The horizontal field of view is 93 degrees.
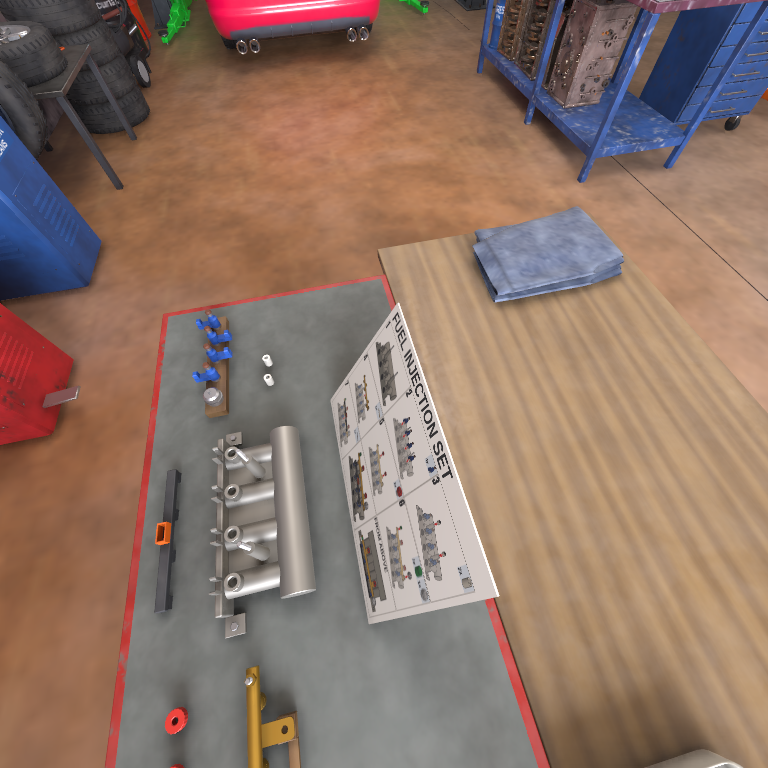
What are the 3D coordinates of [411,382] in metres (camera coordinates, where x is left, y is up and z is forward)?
(-0.040, 0.002, 0.529)

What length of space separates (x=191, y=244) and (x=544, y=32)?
3129mm

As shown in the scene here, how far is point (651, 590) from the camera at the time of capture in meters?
0.609

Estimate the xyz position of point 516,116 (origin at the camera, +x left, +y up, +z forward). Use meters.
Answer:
(-1.178, 2.377, 3.199)

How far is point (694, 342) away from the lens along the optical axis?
34.48 inches

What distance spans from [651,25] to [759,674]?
285.4 cm

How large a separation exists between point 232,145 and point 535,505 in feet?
11.928

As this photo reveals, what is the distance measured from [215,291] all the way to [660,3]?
2.816 meters

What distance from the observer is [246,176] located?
2.799 meters

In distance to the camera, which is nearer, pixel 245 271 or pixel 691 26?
pixel 245 271

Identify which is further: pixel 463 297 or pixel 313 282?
pixel 313 282

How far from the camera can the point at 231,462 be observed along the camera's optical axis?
2.223 ft

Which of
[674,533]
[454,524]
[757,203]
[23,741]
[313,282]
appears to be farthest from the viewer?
[757,203]

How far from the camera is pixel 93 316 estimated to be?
2064 mm

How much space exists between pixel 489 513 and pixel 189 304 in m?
2.066

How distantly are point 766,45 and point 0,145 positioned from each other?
4.659 meters

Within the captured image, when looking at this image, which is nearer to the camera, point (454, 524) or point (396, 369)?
point (454, 524)

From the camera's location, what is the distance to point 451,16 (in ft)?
15.373

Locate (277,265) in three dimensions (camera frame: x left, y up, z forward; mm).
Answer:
(666, 741, 2251)

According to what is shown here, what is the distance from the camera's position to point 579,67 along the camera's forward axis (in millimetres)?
2563

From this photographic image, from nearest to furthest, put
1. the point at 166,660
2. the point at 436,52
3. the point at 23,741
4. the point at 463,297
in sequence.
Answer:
the point at 166,660
the point at 463,297
the point at 23,741
the point at 436,52

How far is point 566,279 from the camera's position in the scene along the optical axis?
3.098ft

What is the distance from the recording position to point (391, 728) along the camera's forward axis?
512 millimetres
